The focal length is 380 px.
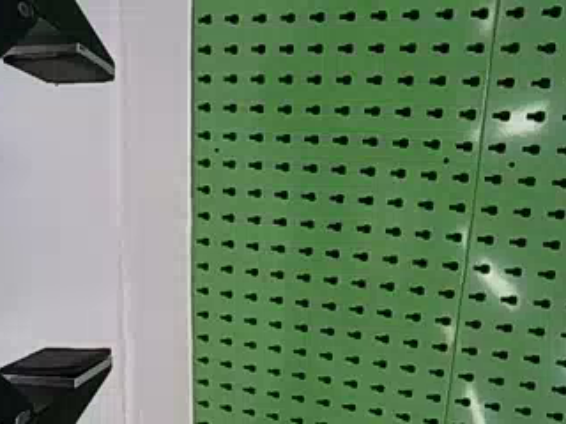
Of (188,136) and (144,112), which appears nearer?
(144,112)

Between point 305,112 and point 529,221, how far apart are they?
0.407 metres

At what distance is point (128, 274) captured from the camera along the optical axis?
1.846 ft

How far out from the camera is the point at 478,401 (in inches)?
25.69

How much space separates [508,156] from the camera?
1.924ft

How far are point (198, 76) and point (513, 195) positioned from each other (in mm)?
570

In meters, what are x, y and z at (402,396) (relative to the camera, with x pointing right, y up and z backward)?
(0.220, -0.340, -0.688)

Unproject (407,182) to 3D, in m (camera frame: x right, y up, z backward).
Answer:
(0.209, 0.049, -0.633)

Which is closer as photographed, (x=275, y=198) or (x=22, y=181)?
(x=22, y=181)

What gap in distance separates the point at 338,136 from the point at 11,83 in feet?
1.478

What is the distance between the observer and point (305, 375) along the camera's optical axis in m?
0.733

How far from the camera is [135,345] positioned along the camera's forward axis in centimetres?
59.1

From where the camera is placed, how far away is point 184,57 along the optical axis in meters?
0.670

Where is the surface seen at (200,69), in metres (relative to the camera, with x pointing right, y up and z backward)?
(-0.146, 0.254, -0.687)

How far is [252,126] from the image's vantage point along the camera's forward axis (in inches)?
26.86

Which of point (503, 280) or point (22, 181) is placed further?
point (503, 280)

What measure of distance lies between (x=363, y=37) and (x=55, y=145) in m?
0.473

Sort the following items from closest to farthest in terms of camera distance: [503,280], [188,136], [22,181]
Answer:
[22,181]
[503,280]
[188,136]

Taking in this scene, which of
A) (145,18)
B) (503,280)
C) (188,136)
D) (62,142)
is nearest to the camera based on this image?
(62,142)

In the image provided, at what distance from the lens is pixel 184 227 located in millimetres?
715

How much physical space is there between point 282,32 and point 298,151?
0.200 m

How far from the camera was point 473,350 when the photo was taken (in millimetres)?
646

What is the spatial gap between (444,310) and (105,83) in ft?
2.049
